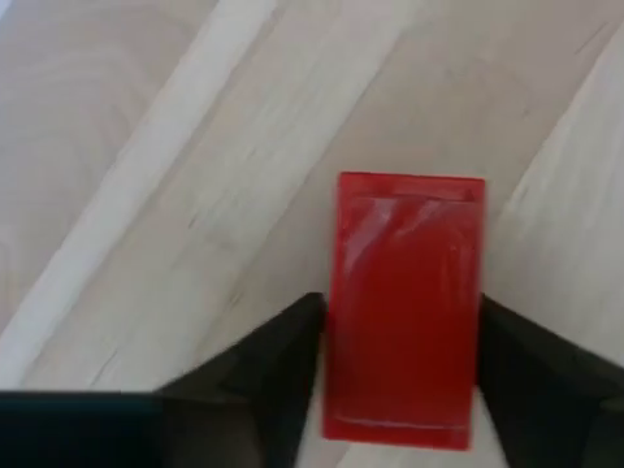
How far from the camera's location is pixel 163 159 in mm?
101

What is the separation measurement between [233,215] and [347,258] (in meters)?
0.029

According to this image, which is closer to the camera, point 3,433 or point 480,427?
point 3,433

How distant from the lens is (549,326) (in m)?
0.091

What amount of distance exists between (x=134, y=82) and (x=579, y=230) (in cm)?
10.7

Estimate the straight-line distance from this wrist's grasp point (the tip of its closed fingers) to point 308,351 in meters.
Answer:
0.030

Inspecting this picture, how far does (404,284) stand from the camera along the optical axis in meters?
0.087

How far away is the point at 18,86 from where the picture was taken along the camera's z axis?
10.4 centimetres

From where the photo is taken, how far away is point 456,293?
0.083m

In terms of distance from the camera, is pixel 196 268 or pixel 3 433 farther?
pixel 196 268

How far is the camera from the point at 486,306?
92 millimetres

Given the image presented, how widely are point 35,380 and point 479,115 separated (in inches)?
4.74

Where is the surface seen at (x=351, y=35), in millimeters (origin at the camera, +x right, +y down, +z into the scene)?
(9, -45, 95)

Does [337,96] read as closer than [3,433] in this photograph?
No

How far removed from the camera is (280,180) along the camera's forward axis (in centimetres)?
9.7

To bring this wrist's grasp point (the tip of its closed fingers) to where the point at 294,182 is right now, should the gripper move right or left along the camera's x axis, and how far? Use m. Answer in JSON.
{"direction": "left", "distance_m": 0.025}

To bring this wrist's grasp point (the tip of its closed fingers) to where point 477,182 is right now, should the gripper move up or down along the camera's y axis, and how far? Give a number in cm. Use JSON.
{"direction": "up", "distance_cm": 3.1}

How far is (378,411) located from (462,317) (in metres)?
0.026

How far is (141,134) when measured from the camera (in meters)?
0.101

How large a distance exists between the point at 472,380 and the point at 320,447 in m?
0.040

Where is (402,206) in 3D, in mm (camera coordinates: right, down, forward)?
(19, -6, 88)

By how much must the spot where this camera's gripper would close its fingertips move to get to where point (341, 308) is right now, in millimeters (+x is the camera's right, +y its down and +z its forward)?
(-15, -4, -19)

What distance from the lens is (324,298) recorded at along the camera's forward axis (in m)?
0.100

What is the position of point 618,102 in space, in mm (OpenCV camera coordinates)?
(68, -30, 87)

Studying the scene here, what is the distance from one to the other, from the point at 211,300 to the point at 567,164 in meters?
0.087
